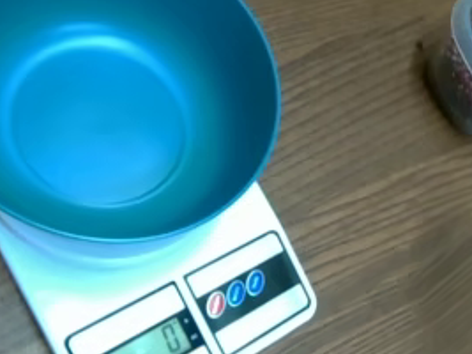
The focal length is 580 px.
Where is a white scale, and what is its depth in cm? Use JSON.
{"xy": [161, 312], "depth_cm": 32.8}
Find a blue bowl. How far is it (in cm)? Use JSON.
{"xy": [94, 69], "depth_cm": 32.7}
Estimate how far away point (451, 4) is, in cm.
53.1
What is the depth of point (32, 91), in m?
0.309
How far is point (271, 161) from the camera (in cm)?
40.7
